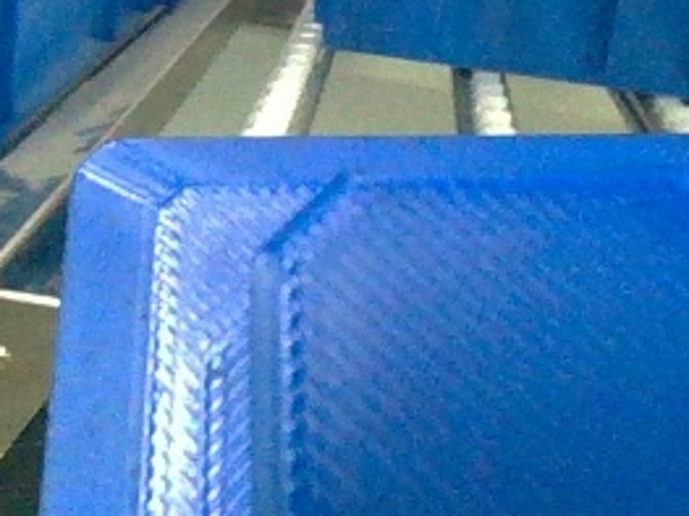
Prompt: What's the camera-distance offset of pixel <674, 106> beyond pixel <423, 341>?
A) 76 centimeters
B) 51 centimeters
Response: A) 76 centimeters

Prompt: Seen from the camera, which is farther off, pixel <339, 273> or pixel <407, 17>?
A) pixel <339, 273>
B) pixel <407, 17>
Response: B) pixel <407, 17>

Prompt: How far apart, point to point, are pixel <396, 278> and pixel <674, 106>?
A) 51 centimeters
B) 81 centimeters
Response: B) 81 centimeters

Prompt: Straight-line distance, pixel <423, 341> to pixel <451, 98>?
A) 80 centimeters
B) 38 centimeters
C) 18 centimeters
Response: A) 80 centimeters

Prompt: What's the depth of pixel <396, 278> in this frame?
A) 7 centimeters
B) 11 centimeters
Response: A) 7 centimeters

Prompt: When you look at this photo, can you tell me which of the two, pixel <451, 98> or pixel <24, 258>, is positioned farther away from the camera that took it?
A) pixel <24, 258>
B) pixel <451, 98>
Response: B) pixel <451, 98>

